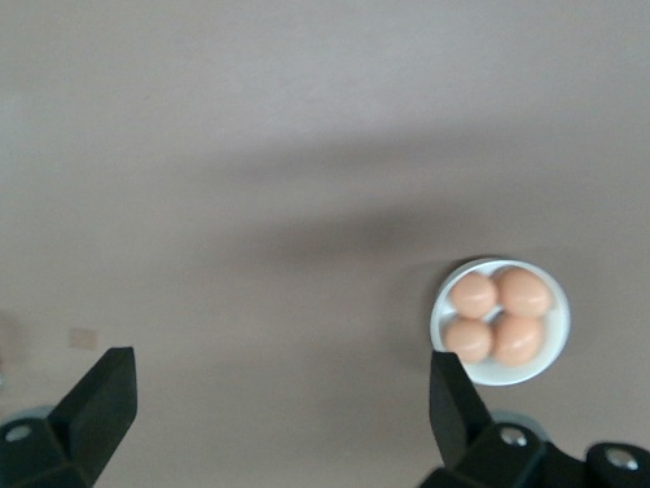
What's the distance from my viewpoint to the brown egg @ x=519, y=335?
449mm
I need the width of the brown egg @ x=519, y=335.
42mm
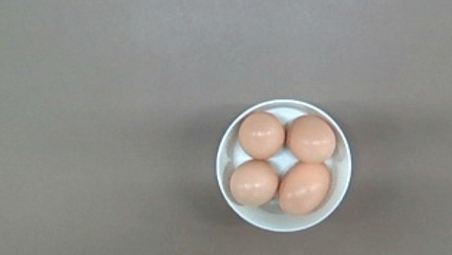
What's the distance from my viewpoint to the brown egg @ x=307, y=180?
494mm
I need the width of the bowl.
121mm
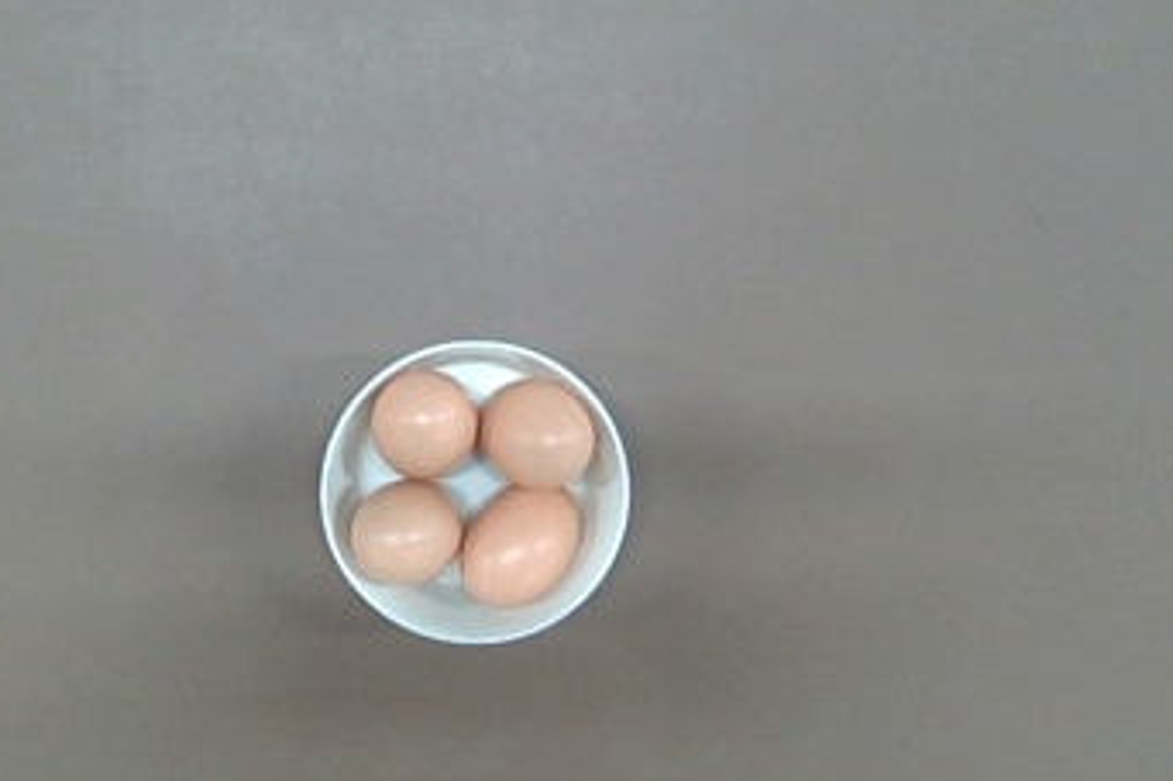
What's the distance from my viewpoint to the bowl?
530mm
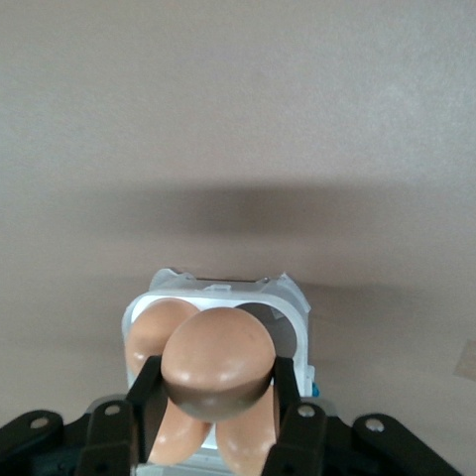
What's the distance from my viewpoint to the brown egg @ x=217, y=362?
137mm
